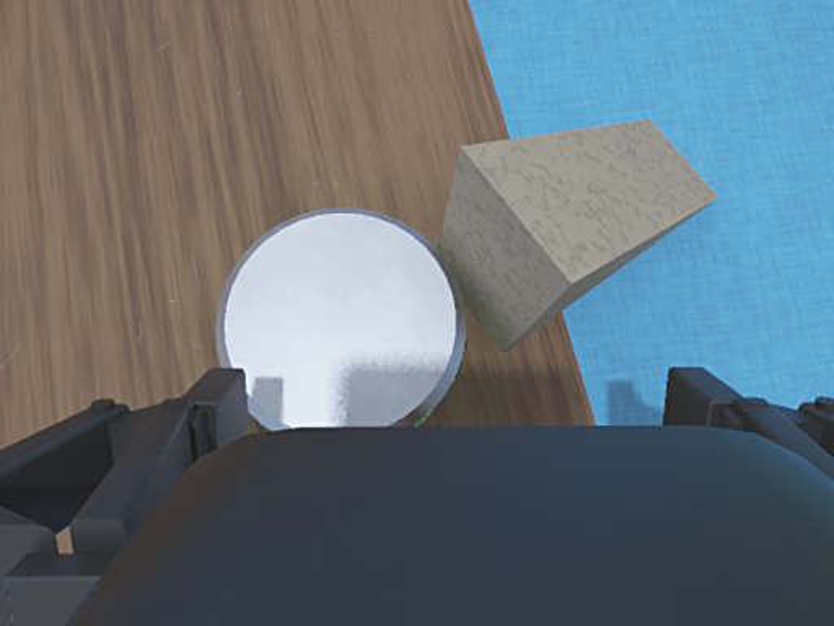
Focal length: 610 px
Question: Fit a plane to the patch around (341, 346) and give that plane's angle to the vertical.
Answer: 90°

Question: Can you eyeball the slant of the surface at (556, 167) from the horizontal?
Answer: 38°

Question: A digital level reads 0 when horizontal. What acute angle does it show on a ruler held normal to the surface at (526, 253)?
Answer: 0°

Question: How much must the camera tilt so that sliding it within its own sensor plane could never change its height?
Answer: 15°

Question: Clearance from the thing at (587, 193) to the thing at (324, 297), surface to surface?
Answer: 0.4cm

